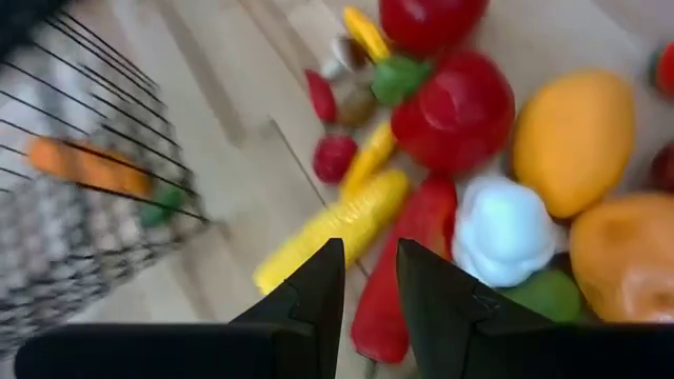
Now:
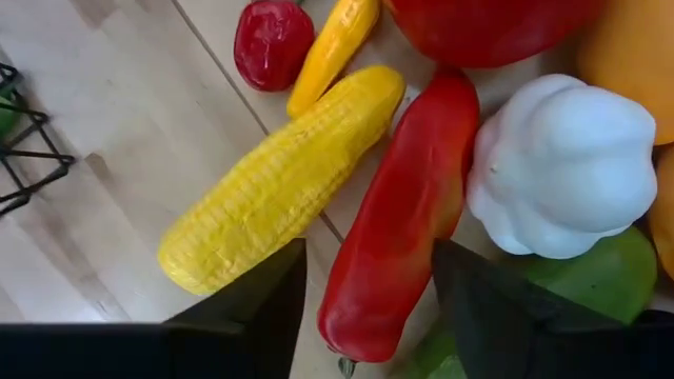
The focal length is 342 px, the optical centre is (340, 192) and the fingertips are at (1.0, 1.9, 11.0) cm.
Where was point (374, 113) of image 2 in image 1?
[390, 197]
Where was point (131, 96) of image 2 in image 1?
[249, 186]
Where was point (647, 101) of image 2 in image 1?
[543, 190]
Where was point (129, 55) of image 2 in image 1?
[251, 162]
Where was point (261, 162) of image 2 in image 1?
[323, 225]
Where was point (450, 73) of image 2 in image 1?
[437, 175]
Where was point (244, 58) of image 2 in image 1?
[317, 165]
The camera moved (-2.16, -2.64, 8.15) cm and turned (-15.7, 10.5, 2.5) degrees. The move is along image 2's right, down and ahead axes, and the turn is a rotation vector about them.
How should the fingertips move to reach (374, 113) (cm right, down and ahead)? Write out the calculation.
Same point in image 1: (390, 197)
Lens distortion: small
Corrected for the turn = (390, 197) rotated by (15.7, -10.5, -2.5) degrees = (325, 101)
Disparity in x = 325 - 374 = -49 px
Pixels from centre = 325 - 340 = -15 px
Depth = (focal length · move right - pixels from centre · move ahead) / disparity = (342 · (-2.16) - (-15) · 8.15) / (-49) = (-738.72 - (-122.25)) / (-49) = -616.47 / (-49) = 12.6 cm
Right of the camera = (x - centre x) · depth / focal length = (374 - 340) · 12.6 / 342 = 1.3 cm
Down from the camera = (y - centre y) · depth / focal length = (113 - 192) · 12.6 / 342 = -2.9 cm
From the fingertips = (right, down, depth) - fingertips = (1.3, -2.9, 12.6) - (1.0, 1.9, 11.0) = (0.3, -4.8, 1.6) cm
If I closed now, would that point be between the fingertips? no
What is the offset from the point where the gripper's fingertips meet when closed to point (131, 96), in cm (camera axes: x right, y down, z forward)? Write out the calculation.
Same point in image 1: (249, 186)
Lens distortion: small
Corrected for the turn = (249, 186) rotated by (15.7, -10.5, -2.5) degrees = (169, 91)
Disparity in x = 169 - 131 = 38 px
Pixels from centre = 169 - 340 = -171 px
Depth = (focal length · move right - pixels from centre · move ahead) / disparity = (342 · (-2.16) - (-171) · 8.15) / 38 = (-738.72 - (-1393.65)) / 38 = 654.93 / 38 = 17.2 cm
Right of the camera ≈ -10.7 cm
Down from the camera ≈ -4.9 cm
From the fingertips = (right, down, depth) - fingertips = (-10.7, -4.9, 17.2) - (1.0, 1.9, 11.0) = (-11.7, -6.8, 6.2) cm
If I closed now, would that point be between the fingertips? no
